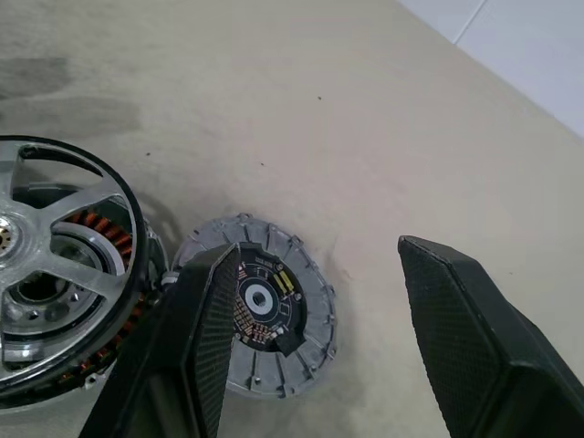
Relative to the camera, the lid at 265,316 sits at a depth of 6.9 inches.
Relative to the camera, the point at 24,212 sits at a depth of 4.9 inches.
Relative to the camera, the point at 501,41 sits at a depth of 20.2 inches.
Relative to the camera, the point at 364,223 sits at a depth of 10.0 inches.
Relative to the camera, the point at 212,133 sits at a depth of 10.2 inches.
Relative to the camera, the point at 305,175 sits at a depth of 10.4 inches.
